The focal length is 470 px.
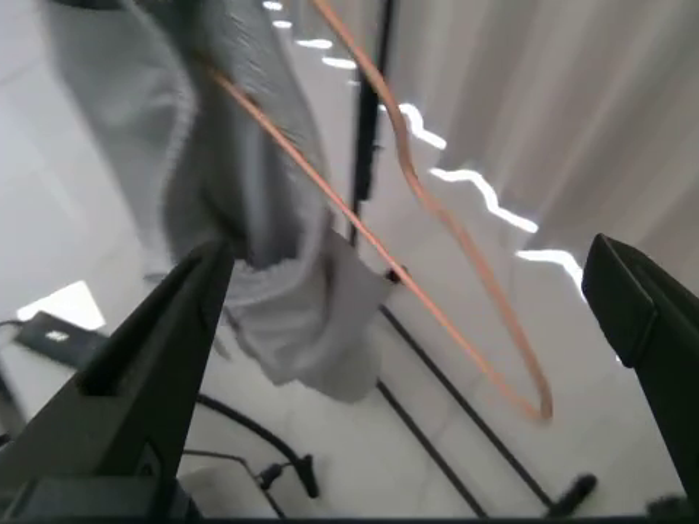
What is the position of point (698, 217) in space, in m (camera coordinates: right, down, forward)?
(0.768, -0.098, 0.992)

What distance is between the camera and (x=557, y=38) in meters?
1.09

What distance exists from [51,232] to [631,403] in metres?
1.63

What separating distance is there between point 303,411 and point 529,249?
815mm

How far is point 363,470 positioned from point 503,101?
1050 millimetres

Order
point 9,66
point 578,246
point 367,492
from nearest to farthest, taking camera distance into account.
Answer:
point 367,492, point 578,246, point 9,66

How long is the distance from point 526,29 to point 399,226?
63.1 cm

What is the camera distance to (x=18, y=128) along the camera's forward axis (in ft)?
5.11

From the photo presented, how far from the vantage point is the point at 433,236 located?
4.726 ft

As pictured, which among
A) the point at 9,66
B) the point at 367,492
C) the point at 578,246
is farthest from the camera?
the point at 9,66

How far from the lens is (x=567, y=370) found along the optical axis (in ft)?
3.98

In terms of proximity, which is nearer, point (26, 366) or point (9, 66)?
point (26, 366)

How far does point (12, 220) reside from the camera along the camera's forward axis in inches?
53.59

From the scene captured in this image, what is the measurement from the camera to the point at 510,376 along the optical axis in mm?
1205

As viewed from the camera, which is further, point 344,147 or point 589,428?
point 344,147

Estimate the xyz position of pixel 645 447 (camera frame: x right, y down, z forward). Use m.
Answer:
(0.730, 0.458, 1.119)

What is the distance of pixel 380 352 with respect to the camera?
1.23 m

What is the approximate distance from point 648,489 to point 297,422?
850 mm

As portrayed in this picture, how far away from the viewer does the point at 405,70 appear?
5.292ft

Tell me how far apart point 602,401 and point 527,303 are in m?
0.31

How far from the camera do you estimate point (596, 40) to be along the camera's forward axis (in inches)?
39.94

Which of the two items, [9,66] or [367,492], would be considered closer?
[367,492]

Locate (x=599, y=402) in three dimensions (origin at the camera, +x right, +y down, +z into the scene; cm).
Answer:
(63.7, 35.8, 117.0)
